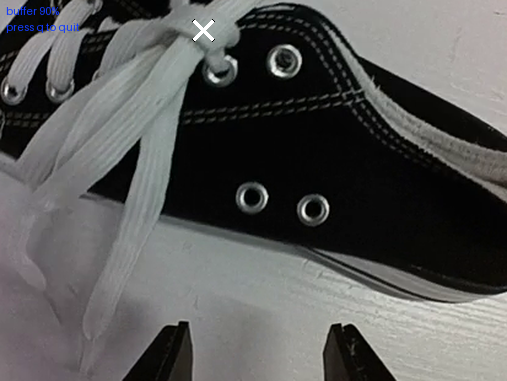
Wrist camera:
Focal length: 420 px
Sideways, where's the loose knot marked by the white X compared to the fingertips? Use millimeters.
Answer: 14 to the left
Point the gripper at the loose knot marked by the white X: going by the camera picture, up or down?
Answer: up
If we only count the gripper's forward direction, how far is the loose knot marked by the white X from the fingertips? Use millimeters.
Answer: 33
